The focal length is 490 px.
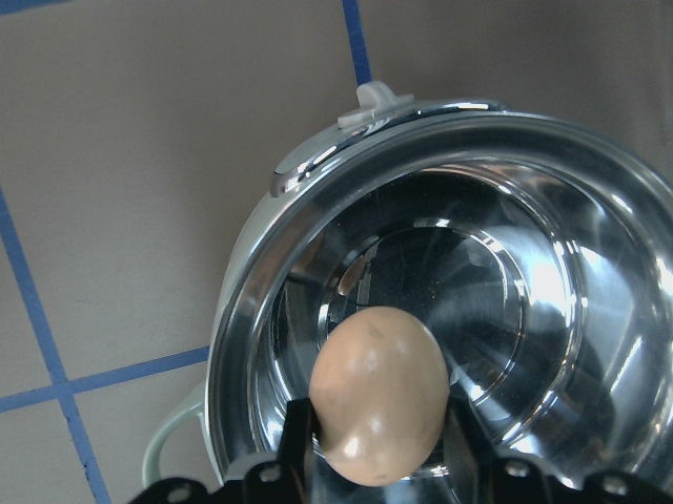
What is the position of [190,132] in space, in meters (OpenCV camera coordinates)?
(-0.094, -0.074, 0.305)

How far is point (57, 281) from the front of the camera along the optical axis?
311mm

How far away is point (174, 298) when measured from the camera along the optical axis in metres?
0.322

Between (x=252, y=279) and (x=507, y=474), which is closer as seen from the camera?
(x=507, y=474)

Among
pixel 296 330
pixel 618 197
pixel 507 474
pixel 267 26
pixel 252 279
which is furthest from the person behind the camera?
pixel 267 26

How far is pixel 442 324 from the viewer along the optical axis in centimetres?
30.0

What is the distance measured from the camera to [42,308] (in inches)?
12.34

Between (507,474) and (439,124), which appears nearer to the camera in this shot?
(507,474)

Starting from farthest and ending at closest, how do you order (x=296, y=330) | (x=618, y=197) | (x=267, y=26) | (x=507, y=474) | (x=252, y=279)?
1. (x=267, y=26)
2. (x=296, y=330)
3. (x=618, y=197)
4. (x=252, y=279)
5. (x=507, y=474)

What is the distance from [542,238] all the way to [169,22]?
0.832ft

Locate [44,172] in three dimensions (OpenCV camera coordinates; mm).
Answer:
(-183, -48, 299)

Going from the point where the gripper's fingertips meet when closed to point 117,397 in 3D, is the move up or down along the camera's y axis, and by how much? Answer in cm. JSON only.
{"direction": "down", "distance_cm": 4.1}

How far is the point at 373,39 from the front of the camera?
1.011ft

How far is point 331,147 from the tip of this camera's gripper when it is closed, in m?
0.113

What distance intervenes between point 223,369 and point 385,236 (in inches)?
4.90

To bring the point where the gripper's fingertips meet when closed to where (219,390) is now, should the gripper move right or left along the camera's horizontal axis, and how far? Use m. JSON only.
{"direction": "left", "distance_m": 0.062}

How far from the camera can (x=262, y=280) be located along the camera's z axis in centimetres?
19.6

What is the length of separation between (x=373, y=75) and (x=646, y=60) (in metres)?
0.190

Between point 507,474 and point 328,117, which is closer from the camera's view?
point 507,474

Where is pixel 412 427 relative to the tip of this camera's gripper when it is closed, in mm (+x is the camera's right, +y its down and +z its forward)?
(9, -7, -18)

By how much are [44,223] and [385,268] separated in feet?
0.703

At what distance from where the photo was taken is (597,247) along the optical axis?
0.251 metres

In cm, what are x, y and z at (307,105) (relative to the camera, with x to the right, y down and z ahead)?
(-2.1, -9.3, 31.0)

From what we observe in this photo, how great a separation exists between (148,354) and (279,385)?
117 millimetres

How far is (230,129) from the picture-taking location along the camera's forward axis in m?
0.307

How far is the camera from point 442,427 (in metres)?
0.155

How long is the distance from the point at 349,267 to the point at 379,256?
0.73 inches
